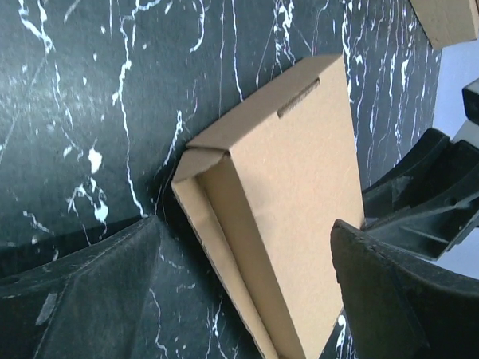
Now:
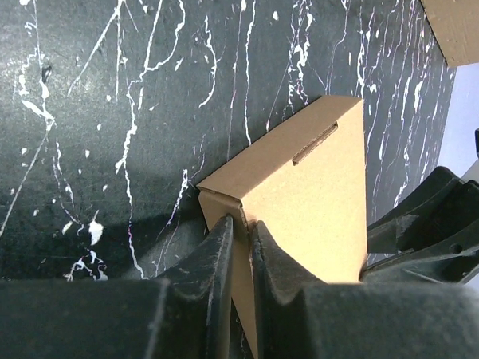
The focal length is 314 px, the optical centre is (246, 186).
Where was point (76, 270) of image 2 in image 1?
[78, 196]
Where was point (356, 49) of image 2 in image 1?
[340, 18]
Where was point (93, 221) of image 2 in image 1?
[92, 149]
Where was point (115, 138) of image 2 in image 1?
[110, 70]
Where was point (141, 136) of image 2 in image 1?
[135, 71]
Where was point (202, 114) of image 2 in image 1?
[192, 59]
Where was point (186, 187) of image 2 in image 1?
[180, 129]
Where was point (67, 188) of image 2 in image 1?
[66, 112]
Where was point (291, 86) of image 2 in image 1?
[278, 45]
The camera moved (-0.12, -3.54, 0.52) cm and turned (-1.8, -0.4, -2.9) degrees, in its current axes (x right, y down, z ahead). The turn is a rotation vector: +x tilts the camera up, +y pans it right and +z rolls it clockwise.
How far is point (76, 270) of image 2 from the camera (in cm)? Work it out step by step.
In image 1: (78, 196)
Lens distortion: small
With the camera's turn undone = (78, 196) rotated by (1.8, 0.4, 2.9) degrees = (81, 178)
Disparity in y = 178 - 270 = -92 px
Pixels from centre = 178 - 186 = -8 px
Depth = (focal length * move down - pixels from centre * move ahead) / disparity = (314 * (-3.54) - (-8) * 0.52) / (-92) = (-1111.56 - (-4.16)) / (-92) = -1107.4 / (-92) = 12.0 cm
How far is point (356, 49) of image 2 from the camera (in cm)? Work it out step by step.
In image 1: (340, 18)
Lens distortion: small
With the camera's turn undone = (340, 18) rotated by (1.8, 0.4, 2.9) degrees = (353, 10)
Disparity in y = 10 - 49 = -39 px
Pixels from centre = 10 - 186 = -176 px
Depth = (focal length * move down - pixels from centre * move ahead) / disparity = (314 * (-3.54) - (-176) * 0.52) / (-39) = (-1111.56 - (-91.52)) / (-39) = -1020.04 / (-39) = 26.2 cm
